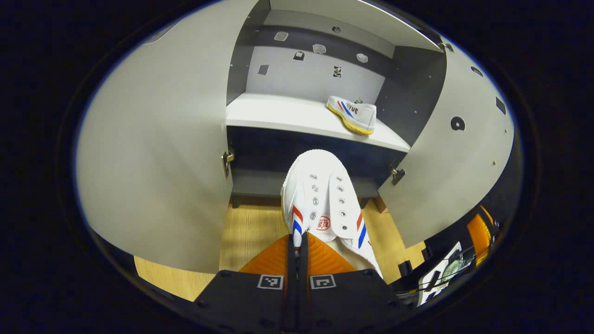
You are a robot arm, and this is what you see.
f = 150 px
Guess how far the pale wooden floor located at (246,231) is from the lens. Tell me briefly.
I'd estimate 0.370 m.
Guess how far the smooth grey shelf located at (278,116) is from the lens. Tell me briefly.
I'd estimate 0.261 m.
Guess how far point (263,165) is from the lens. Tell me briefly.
I'd estimate 0.405 m.
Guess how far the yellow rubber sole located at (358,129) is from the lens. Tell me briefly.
I'd estimate 0.259 m.
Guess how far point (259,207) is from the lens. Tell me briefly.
I'd estimate 0.443 m.
